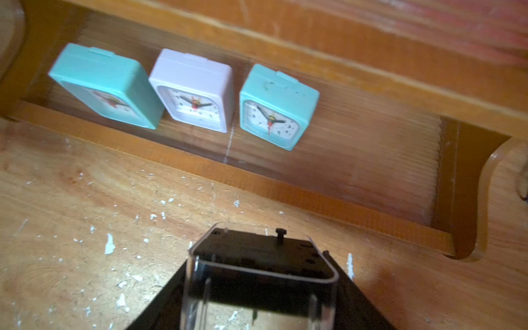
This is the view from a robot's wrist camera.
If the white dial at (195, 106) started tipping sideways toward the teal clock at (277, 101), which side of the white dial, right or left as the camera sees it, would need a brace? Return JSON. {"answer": "right"}
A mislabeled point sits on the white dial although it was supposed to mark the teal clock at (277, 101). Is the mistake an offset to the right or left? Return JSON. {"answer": "left"}
